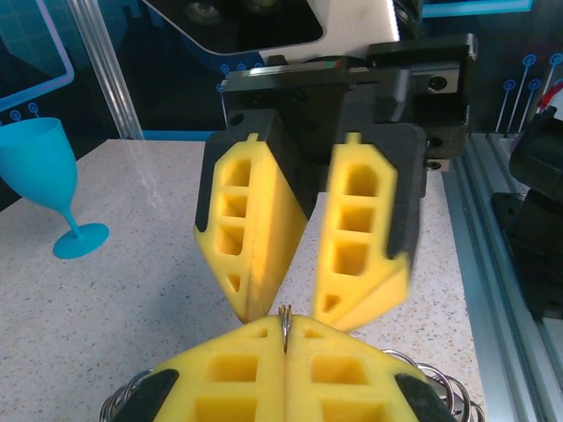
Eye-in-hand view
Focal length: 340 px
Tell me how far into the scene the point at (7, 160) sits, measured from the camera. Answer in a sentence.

The camera is 36.3 centimeters from the point at (7, 160).

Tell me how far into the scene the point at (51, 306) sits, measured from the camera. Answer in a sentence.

The camera is 38.7 centimeters from the point at (51, 306).

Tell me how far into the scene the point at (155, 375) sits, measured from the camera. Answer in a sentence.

The camera is 6.3 centimeters from the point at (155, 375).

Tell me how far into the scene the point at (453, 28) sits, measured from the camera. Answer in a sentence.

The camera is 54.9 centimeters from the point at (453, 28).

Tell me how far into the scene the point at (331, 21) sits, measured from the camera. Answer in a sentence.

The camera is 11.5 centimeters from the point at (331, 21).

